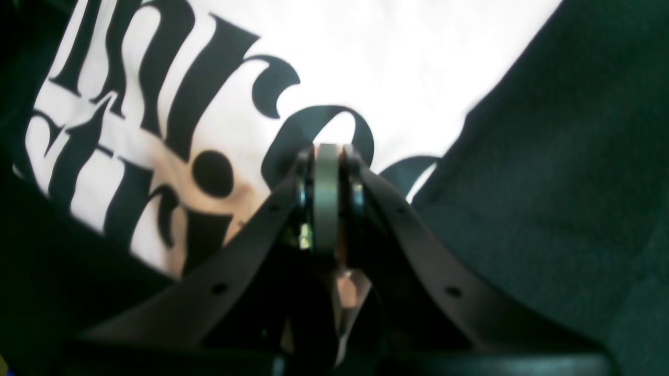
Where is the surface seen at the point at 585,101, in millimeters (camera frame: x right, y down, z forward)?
(102, -36, 116)

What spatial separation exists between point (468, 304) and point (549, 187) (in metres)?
0.086

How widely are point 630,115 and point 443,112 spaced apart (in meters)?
0.073

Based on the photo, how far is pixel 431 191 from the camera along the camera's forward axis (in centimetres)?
11.8

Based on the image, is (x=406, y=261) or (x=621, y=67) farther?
(x=621, y=67)

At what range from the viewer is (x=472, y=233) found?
0.373ft

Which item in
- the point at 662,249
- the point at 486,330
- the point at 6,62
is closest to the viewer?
the point at 486,330

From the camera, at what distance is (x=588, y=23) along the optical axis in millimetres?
120

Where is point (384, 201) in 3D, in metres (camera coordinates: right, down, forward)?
(0.015, 0.004, 0.085)

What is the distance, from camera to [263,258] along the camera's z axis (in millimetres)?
66

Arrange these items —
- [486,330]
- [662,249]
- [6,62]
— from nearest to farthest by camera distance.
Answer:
[486,330]
[662,249]
[6,62]

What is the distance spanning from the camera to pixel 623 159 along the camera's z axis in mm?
111

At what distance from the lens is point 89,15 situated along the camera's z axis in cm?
14.4

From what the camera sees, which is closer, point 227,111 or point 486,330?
point 486,330

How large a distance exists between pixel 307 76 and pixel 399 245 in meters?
0.094

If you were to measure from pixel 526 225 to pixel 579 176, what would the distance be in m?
0.029

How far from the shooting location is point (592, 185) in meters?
0.111

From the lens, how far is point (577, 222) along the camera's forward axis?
110 millimetres

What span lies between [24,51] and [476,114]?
9.00 inches

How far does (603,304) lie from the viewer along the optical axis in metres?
0.105

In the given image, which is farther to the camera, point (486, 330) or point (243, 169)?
point (243, 169)

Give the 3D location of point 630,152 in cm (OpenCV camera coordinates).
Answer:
(11.6, -1.4, 11.1)

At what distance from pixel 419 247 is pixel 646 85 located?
129 mm
